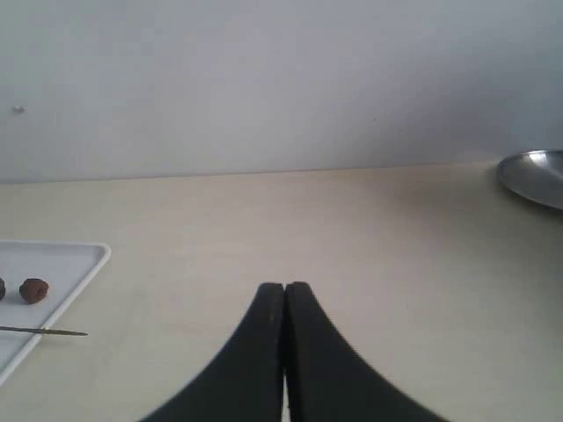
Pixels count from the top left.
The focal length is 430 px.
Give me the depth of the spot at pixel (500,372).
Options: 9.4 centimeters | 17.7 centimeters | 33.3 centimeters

33.3 centimeters

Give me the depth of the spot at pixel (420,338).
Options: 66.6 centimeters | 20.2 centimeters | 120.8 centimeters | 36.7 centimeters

36.7 centimeters

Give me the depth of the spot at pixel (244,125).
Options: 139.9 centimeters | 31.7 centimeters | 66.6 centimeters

66.6 centimeters

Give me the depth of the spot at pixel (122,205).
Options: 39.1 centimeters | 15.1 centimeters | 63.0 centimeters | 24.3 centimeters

63.0 centimeters

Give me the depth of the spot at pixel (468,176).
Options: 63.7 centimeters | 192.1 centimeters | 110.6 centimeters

63.7 centimeters

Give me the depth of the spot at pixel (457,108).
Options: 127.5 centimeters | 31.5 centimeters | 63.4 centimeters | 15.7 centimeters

63.4 centimeters

